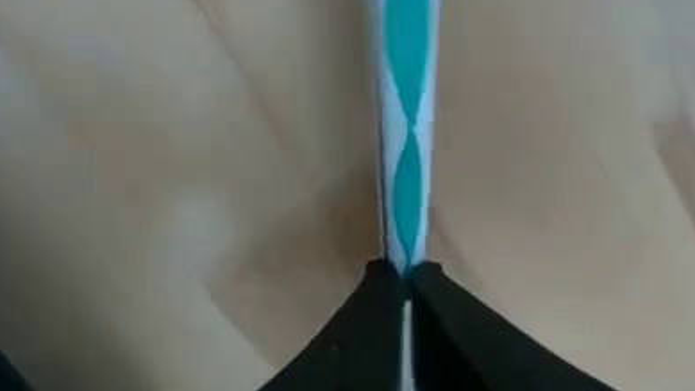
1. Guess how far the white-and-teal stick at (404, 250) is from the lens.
11.1 cm
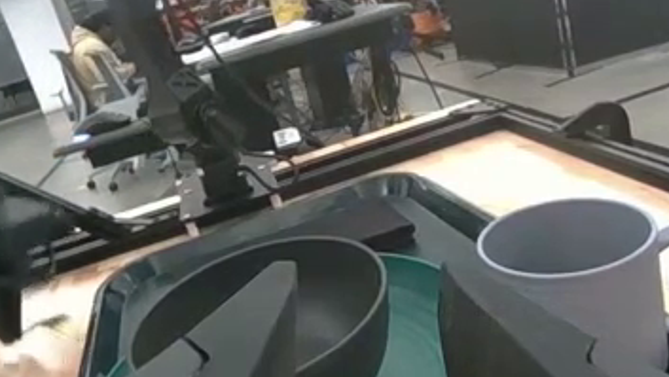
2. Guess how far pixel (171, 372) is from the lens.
6.6 cm
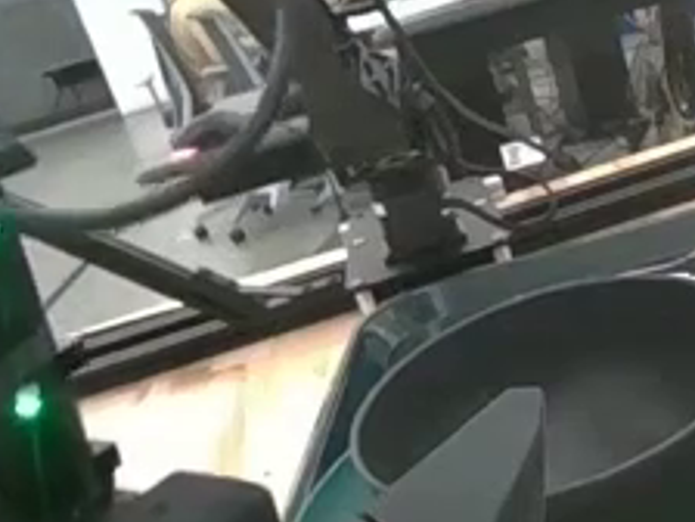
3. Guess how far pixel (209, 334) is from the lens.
79.0 cm
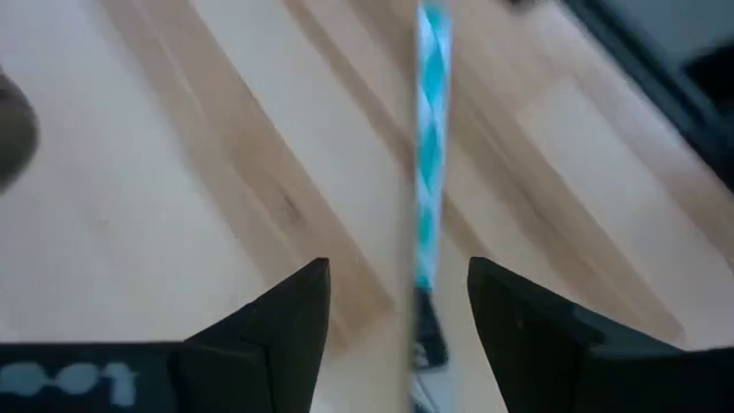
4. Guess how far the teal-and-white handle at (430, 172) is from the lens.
15.3 cm
